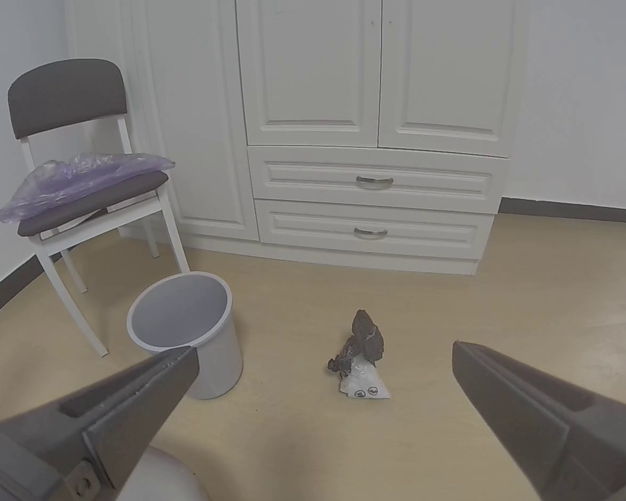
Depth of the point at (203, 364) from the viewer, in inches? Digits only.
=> 20.6
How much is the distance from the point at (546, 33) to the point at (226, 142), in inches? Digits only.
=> 56.8
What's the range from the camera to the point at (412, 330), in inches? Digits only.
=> 30.1
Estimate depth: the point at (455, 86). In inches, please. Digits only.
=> 23.2
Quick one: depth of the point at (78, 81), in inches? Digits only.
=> 23.7
